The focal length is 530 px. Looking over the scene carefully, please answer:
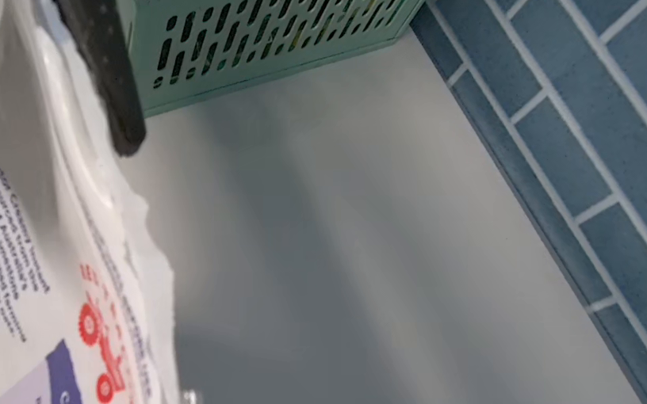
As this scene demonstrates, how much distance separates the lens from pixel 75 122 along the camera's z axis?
0.284ft

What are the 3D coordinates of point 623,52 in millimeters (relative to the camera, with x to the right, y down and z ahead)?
(190, -86, 438)

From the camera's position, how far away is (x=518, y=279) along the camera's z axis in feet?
1.501

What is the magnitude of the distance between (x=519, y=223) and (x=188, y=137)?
279 millimetres

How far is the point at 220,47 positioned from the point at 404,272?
0.193 meters

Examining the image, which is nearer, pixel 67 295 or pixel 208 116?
pixel 67 295

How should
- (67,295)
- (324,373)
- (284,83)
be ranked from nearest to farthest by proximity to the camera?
1. (67,295)
2. (324,373)
3. (284,83)

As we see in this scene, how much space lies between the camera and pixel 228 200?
365 mm

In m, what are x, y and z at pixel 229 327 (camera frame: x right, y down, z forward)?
(-0.058, 0.072, 0.320)

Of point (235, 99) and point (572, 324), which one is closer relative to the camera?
point (235, 99)

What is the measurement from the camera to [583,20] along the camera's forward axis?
455mm

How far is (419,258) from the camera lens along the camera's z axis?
16.57 inches

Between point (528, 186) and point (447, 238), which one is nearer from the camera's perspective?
point (447, 238)

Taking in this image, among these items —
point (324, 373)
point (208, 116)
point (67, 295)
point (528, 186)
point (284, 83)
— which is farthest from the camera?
point (528, 186)

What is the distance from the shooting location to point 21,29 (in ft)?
0.323

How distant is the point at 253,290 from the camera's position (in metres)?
0.341

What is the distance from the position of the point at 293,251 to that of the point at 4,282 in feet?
0.836

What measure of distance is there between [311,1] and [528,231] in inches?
9.71

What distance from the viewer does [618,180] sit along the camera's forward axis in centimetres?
44.8

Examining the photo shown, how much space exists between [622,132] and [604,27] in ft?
0.222

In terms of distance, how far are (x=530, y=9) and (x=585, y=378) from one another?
0.261 m

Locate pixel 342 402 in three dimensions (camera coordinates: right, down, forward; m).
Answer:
(0.012, 0.118, 0.333)

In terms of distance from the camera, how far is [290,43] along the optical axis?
0.417m
